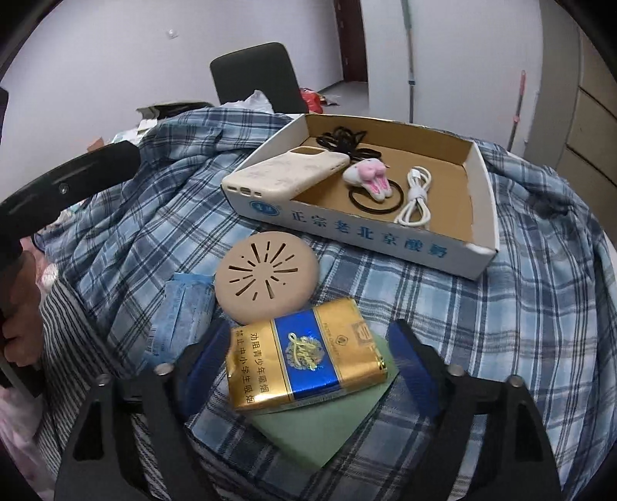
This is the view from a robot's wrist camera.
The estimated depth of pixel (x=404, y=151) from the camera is 27 centimetres.
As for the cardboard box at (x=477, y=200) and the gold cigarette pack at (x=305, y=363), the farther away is the cardboard box.
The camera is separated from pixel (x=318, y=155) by 25 centimetres.
